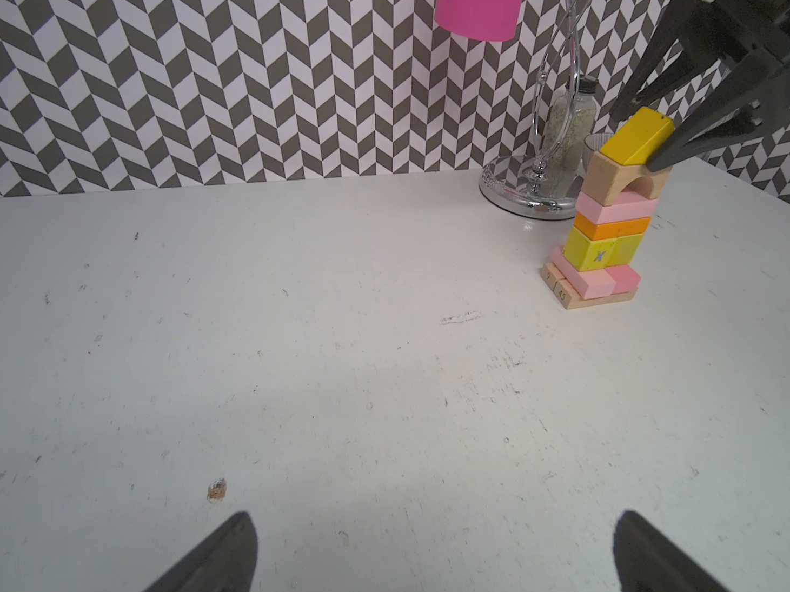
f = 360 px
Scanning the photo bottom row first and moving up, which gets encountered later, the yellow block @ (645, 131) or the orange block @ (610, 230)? the yellow block
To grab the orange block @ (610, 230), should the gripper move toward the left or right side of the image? right
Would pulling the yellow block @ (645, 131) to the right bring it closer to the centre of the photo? no
